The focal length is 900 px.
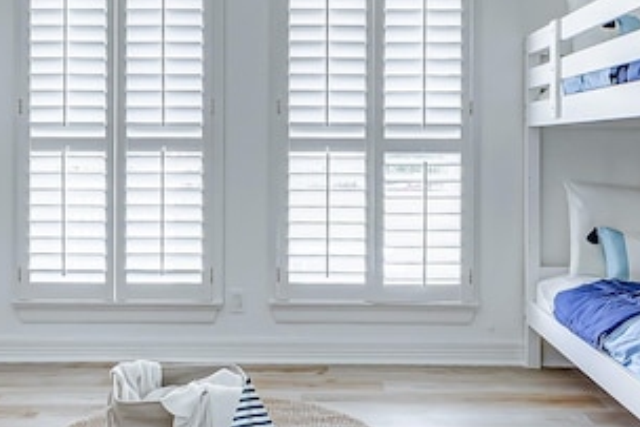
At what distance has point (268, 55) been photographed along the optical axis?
152 inches

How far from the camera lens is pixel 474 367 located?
395 cm

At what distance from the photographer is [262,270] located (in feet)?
12.9

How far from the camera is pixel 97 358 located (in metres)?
3.93

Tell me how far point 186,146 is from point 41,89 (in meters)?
0.68

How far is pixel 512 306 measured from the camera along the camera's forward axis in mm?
4011

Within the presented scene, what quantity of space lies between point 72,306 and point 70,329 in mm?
108

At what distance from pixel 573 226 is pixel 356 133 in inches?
38.6

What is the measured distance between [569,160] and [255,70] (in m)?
1.42

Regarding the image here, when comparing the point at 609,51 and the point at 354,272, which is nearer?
the point at 609,51

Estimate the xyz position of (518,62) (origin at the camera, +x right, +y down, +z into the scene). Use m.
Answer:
(0.86, -0.66, 3.92)

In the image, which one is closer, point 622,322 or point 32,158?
point 622,322

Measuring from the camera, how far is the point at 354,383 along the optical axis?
3.65 metres

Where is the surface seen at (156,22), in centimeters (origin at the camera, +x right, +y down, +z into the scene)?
(-71, -83, 380)

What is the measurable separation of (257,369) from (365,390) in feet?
1.75

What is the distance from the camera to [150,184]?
386 cm

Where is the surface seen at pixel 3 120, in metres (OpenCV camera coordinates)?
(-1.39, -0.41, 3.86)

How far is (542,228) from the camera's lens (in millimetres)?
3982

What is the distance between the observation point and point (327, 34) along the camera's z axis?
12.6ft

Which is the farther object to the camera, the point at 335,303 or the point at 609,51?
the point at 335,303

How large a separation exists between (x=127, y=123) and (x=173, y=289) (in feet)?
2.45
